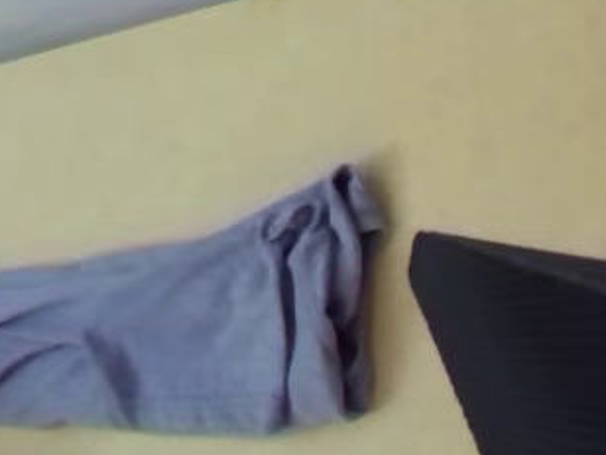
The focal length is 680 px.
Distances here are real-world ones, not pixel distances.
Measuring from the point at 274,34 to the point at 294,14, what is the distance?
0.022 meters

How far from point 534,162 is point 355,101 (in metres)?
0.136

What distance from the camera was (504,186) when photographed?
0.399m

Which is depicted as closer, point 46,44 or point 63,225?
point 63,225

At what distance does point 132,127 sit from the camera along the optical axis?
0.572 metres

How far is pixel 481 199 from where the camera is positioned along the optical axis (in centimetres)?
40.6

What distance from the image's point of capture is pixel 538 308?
0.078 meters

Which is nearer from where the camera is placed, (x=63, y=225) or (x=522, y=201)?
(x=522, y=201)

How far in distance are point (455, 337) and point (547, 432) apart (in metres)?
0.025

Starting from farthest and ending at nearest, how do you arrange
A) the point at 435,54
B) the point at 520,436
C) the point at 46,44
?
the point at 46,44 → the point at 435,54 → the point at 520,436

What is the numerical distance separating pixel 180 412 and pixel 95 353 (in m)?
0.099

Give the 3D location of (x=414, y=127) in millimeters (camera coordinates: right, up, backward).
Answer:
(73, 64, -438)

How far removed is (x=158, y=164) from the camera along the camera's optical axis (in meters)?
0.547

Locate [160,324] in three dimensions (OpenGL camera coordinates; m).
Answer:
(-0.106, -0.076, -0.506)

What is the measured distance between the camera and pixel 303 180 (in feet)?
1.554

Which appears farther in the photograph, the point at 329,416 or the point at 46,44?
the point at 46,44

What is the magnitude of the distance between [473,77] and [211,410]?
288mm

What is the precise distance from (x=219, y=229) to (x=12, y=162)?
11.41 inches

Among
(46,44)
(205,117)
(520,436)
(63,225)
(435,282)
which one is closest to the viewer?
(520,436)

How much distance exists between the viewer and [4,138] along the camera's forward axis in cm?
67.2

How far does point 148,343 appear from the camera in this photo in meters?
0.511

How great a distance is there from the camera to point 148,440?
19.59 inches

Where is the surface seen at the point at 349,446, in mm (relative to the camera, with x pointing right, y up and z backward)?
(32, -141, -418)
